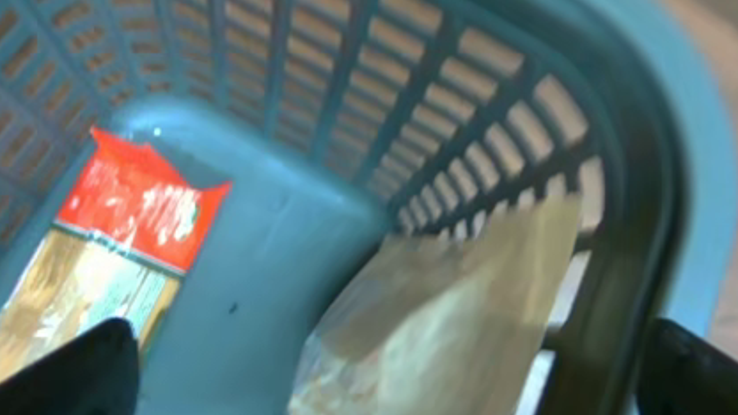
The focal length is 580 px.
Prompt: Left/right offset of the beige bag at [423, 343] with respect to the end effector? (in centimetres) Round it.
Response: 2 centimeters right, roughly.

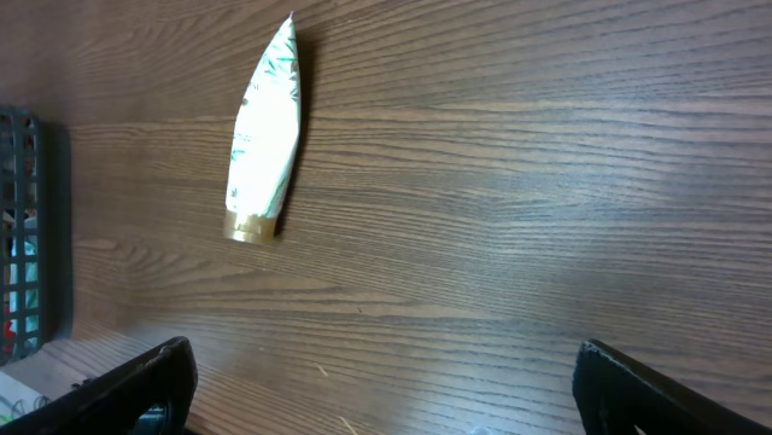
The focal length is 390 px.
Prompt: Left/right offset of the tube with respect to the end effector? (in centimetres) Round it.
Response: 11 centimeters left, roughly.

